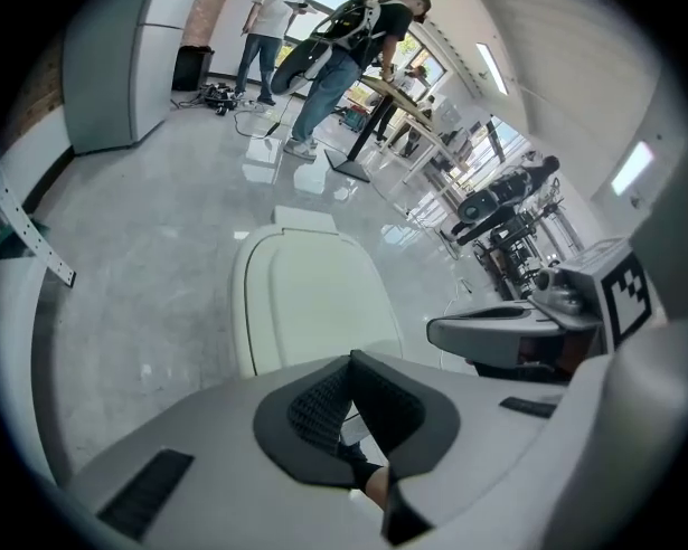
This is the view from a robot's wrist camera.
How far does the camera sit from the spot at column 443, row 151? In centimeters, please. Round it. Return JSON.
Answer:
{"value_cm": 171}
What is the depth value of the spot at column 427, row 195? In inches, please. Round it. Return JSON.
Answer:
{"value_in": 97}
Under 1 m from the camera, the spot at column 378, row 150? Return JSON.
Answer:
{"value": false}
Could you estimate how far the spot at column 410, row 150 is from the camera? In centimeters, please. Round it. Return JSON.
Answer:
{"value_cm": 358}
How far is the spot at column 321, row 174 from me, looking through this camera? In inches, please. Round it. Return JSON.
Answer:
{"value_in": 43}
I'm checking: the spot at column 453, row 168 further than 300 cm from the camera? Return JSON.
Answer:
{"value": true}
